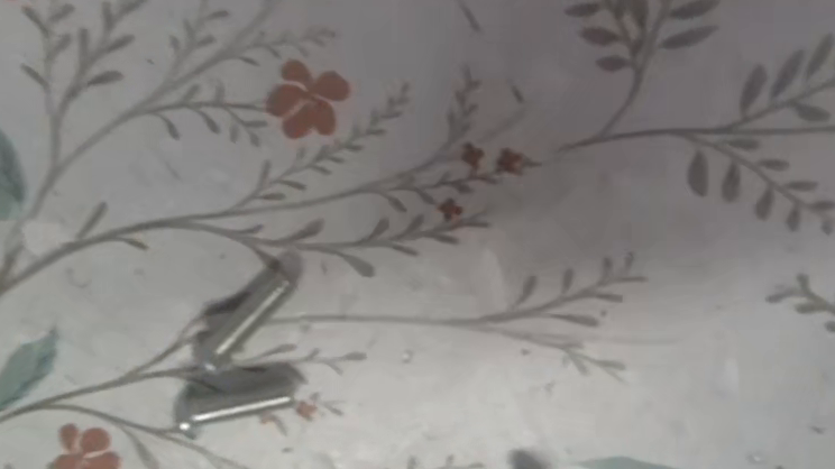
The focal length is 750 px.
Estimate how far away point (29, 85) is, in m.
0.148
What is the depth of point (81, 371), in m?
0.161
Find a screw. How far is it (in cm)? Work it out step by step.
Pixel: (249, 309)
Edges: (200, 366), (295, 255)
Apparent size = sqrt((295 - 200)**2 + (366 - 255)**2) = 146 px
True size ~ 2.7 cm
Distance from the camera = focal length * true size / apparent size = 750 * 2.7 / 146 = 13.9 cm
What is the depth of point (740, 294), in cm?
13.3
